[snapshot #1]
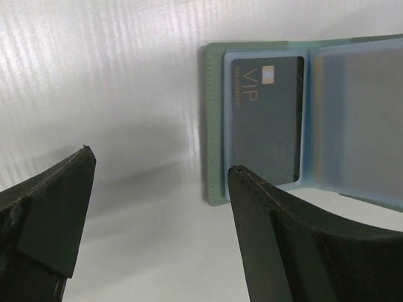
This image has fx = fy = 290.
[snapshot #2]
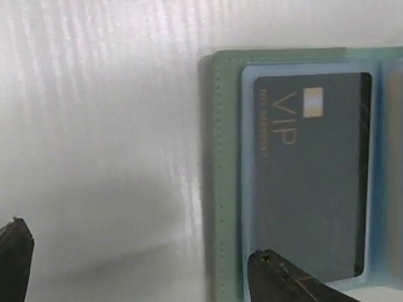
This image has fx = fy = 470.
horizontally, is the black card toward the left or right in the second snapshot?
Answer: Right.
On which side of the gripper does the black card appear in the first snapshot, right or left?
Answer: Right.
